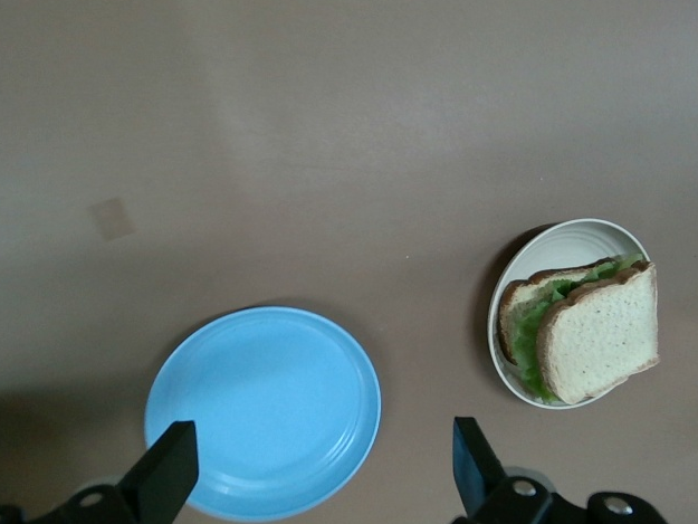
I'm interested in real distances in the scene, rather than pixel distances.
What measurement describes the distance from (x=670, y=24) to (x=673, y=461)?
0.499 metres

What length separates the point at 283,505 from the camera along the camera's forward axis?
39.3 cm

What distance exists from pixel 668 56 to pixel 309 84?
1.205 ft

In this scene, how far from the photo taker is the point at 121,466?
14.58 inches

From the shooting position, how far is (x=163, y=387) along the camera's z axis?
35.0 centimetres

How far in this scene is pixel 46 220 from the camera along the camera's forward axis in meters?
0.329

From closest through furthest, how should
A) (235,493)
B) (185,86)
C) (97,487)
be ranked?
(97,487) < (185,86) < (235,493)

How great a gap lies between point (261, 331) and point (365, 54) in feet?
0.820

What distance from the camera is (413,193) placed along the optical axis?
0.392 meters

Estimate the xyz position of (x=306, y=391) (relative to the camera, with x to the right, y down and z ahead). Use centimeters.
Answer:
(-3.8, 11.7, 39.1)

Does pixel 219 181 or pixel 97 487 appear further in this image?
pixel 219 181

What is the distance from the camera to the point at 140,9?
32.2 centimetres

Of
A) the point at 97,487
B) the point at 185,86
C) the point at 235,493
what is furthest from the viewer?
the point at 235,493

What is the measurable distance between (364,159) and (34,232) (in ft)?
0.871

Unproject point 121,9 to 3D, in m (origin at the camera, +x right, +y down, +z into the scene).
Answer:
(-0.168, -0.186, 0.319)

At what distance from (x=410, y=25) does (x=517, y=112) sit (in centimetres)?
12.7

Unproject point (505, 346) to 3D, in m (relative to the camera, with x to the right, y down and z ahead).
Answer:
(0.156, 0.084, 0.426)

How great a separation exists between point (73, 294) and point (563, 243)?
0.443 meters

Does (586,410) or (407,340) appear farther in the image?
(586,410)

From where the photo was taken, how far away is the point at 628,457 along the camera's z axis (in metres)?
0.504

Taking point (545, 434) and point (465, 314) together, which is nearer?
point (465, 314)

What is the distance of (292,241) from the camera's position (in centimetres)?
37.4

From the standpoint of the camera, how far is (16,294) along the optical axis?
1.089 ft
